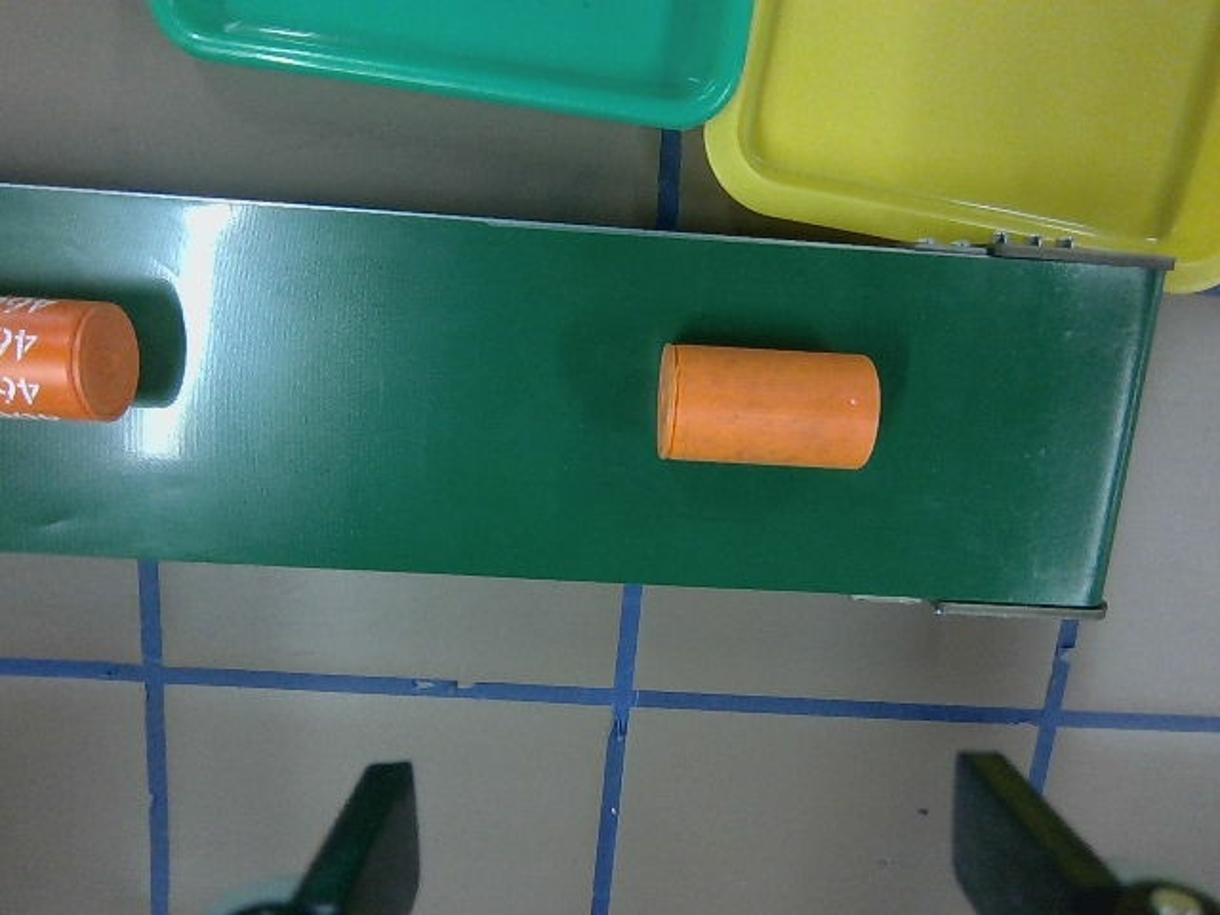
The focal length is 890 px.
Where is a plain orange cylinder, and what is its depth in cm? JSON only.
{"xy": [782, 408], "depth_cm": 33.6}
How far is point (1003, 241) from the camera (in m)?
0.36
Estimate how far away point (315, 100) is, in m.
0.40
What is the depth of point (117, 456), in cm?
36.4
